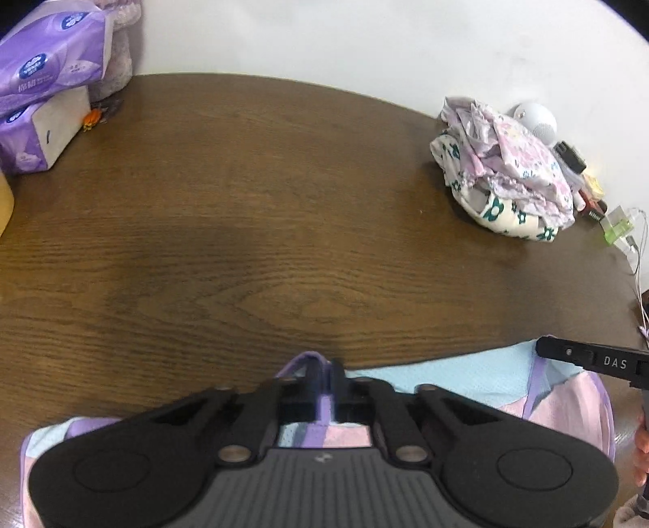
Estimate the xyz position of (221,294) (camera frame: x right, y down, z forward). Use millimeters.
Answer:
(-64, 1, 179)

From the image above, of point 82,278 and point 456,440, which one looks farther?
point 82,278

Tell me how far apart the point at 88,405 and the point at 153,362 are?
0.051 m

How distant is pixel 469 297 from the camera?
0.780 ft

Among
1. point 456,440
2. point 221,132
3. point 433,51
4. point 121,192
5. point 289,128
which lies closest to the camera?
point 456,440

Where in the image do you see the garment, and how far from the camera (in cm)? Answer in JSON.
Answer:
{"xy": [466, 379], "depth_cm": 19.0}

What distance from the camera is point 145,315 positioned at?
0.519 ft

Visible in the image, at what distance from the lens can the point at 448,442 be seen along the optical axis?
0.217 feet

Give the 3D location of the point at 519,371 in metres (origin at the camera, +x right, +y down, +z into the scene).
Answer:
(0.164, 0.065, 0.210)

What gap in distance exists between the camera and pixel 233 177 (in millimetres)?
227

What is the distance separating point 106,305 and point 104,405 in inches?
2.45

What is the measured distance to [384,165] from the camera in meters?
0.292

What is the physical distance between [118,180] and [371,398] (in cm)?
24.9

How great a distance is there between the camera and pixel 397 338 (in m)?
0.199

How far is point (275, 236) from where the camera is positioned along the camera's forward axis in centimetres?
21.0

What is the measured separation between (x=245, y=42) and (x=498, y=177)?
0.359 m

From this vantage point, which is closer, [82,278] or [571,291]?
[82,278]

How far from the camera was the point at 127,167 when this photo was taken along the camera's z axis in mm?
204
